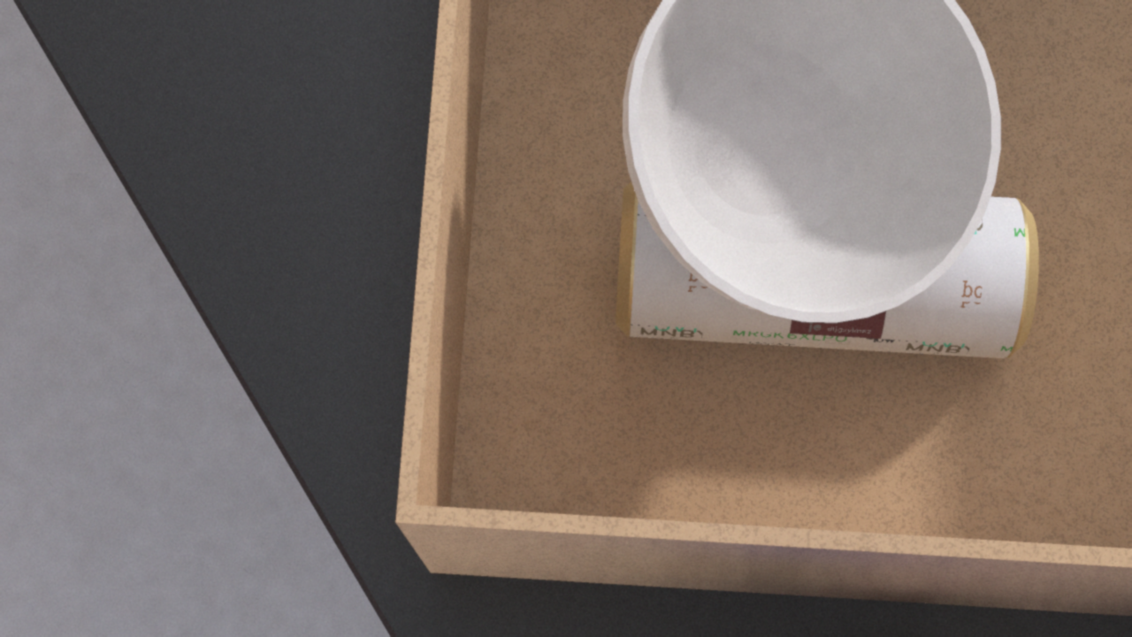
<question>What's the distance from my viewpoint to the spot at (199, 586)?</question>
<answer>1.521m</answer>
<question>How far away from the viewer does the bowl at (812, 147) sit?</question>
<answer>0.613m</answer>
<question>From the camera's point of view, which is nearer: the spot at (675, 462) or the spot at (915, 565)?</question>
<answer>The spot at (915, 565)</answer>
